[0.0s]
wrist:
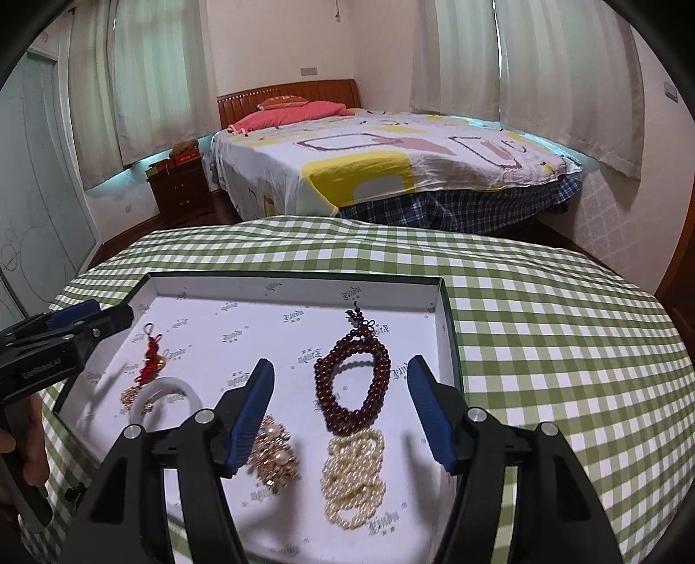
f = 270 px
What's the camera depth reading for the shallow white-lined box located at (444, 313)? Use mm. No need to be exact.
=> about 194 millimetres
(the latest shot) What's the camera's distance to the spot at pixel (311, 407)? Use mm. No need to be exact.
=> about 171 millimetres
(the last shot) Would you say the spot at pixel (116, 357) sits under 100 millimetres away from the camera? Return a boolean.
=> false
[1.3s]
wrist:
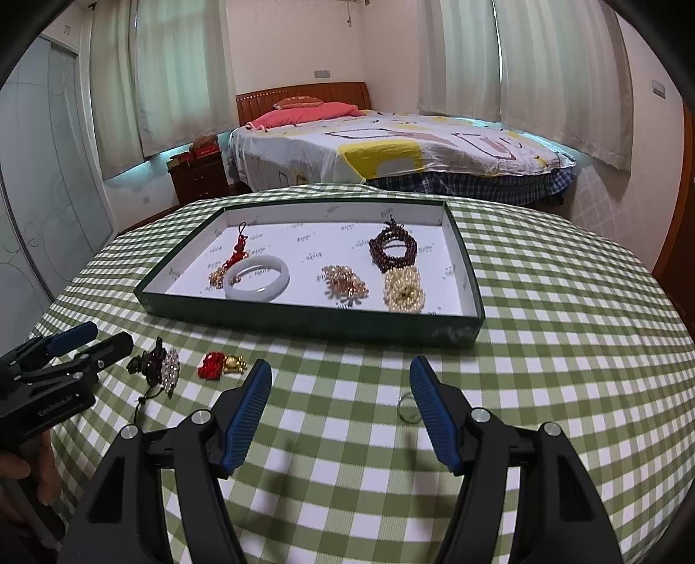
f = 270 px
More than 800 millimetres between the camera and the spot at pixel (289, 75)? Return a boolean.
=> true
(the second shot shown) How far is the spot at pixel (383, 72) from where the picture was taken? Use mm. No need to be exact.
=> about 1896 millimetres
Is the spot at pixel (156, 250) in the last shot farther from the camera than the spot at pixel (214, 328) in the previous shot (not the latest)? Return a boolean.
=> true
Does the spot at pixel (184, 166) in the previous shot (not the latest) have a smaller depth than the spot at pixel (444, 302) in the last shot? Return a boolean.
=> false
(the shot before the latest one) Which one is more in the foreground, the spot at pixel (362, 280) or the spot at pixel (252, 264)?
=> the spot at pixel (362, 280)
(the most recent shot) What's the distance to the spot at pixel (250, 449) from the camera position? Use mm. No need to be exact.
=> about 140 millimetres
